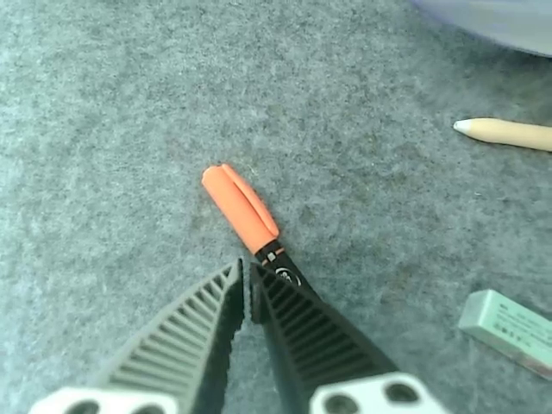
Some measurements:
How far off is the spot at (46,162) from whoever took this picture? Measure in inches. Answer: Somewhere near 6.6 in.
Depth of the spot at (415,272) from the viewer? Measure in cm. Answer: It's about 16.3 cm away.
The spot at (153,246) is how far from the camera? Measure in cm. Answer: It's about 15.9 cm away.
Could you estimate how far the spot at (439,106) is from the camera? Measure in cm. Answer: About 19.3 cm.
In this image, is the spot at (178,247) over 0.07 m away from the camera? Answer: yes
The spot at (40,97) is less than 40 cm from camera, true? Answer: yes
